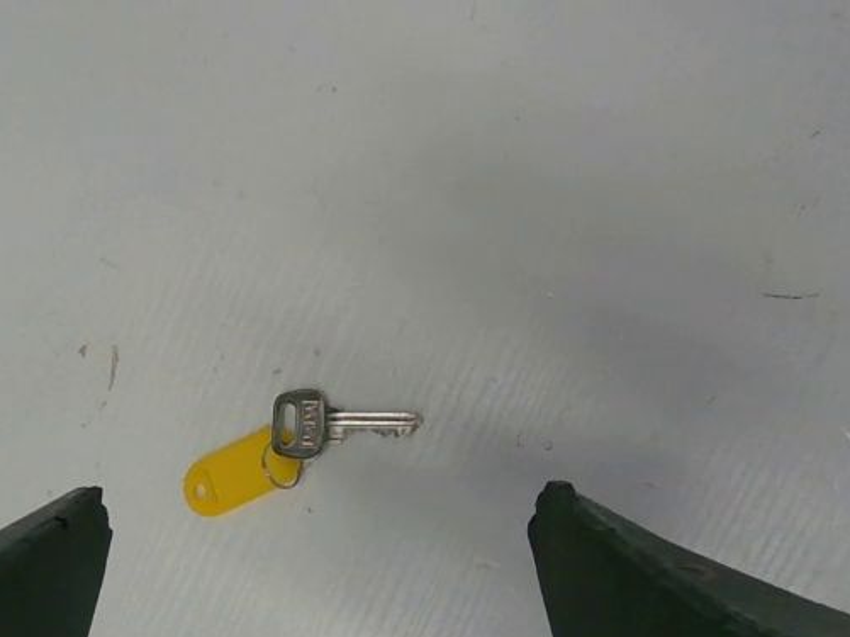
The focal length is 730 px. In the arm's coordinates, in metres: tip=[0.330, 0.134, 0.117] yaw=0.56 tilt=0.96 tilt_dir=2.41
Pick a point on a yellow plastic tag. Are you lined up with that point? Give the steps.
Yellow plastic tag: pixel (226, 479)
Where the gripper would land if lowered vertically: (433, 475)
Offset right in the image ≈ -0.077 m
Offset up in the image ≈ -0.002 m
Image right, in the arm's axes = (cos(yaw), sin(yaw)) = (cos(0.56), sin(0.56)) = (0.847, 0.531)
Image up, in the arm's axes = (-sin(yaw), cos(yaw)) = (-0.531, 0.847)
Move = offset right * image right + offset up * image up = -0.077 * (0.847, 0.531) + (-0.002) * (-0.531, 0.847) = (-0.064, -0.043) m
Target = tip + move = (0.330, 0.134) + (-0.064, -0.043) = (0.266, 0.091) m
Distance to move = sqrt((-0.064)^2 + (-0.043)^2) = 0.077 m
Lined up (within 0.02 m)? 0.077 >= 0.02, so no
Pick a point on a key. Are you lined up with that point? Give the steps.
Key: pixel (311, 425)
Where the gripper would land if lowered vertically: (433, 475)
Offset right in the image ≈ -0.042 m
Offset up in the image ≈ 0.017 m
Image right, in the arm's axes = (cos(yaw), sin(yaw)) = (cos(0.56), sin(0.56)) = (0.847, 0.531)
Image up, in the arm's axes = (-sin(yaw), cos(yaw)) = (-0.531, 0.847)
Move = offset right * image right + offset up * image up = -0.042 * (0.847, 0.531) + 0.017 * (-0.531, 0.847) = (-0.045, -0.008) m
Target = tip + move = (0.330, 0.134) + (-0.045, -0.008) = (0.285, 0.126) m
Distance to move = sqrt((-0.045)^2 + (-0.008)^2) = 0.046 m
Lined up (within 0.02 m)? 0.046 >= 0.02, so no
